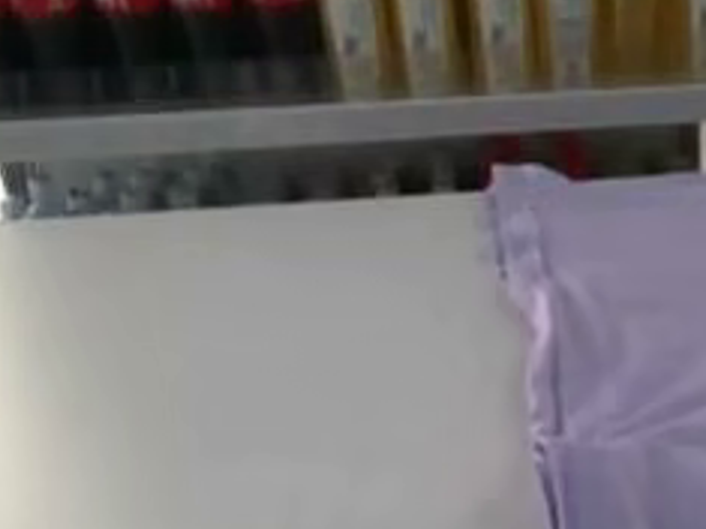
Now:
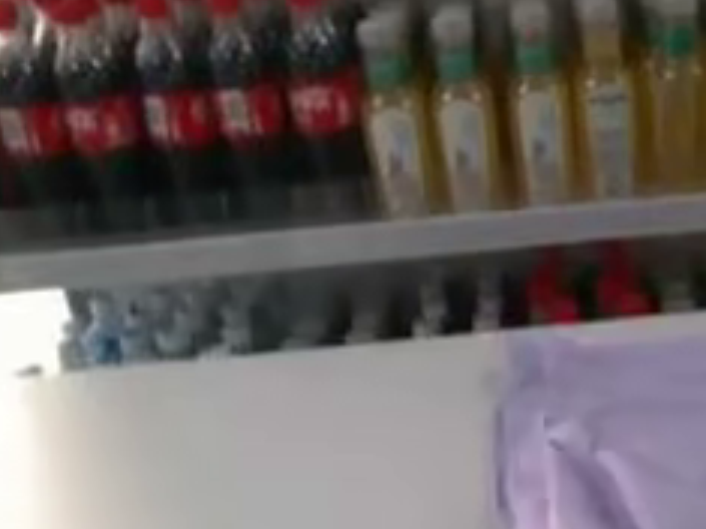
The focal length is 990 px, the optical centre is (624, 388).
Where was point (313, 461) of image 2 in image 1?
[289, 302]
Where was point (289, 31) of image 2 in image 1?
out of view
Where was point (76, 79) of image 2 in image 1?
out of view
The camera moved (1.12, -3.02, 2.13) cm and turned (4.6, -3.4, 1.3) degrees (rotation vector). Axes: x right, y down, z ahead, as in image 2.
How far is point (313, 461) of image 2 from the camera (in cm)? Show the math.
Match in image 1: (289, 302)
Lens distortion: small
Corrected for the turn = (289, 302) rotated by (-4.6, 3.4, -1.3) degrees = (353, 389)
Disparity in y = 389 − 461 = -72 px
Pixels from centre = 389 − 388 = 1 px
Depth = (focal length × move down − pixels from centre × move ahead) / disparity = (990 × (-3.02) − 1 × 2.13) / (-72) = (-2989.8 − 2.13) / (-72) = -2991.93 / (-72) = 41.6 cm
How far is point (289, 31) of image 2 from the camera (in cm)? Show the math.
Match in image 1: out of view, so can't triangulate
Depth ≈ 96.6 cm
